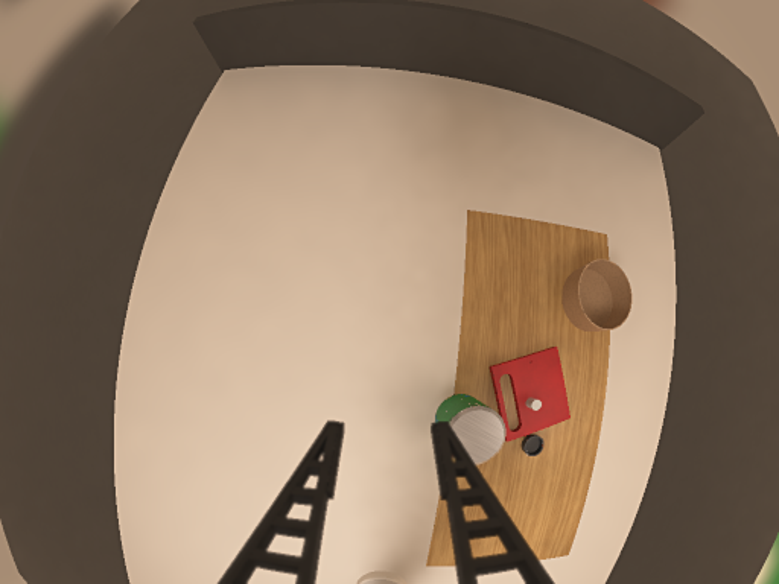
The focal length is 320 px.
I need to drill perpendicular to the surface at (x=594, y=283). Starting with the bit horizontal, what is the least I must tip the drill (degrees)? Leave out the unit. 89
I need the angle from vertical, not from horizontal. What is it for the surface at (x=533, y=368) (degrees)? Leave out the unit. 90
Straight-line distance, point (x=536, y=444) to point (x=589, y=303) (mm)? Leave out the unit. 246
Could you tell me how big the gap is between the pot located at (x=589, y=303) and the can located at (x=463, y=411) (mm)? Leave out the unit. 196
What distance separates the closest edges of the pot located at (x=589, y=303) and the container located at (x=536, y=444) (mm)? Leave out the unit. 182
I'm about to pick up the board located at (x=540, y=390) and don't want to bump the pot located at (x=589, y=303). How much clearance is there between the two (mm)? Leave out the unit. 51
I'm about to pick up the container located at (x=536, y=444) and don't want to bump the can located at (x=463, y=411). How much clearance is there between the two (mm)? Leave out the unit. 75
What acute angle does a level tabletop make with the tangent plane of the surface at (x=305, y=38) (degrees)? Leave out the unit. 90
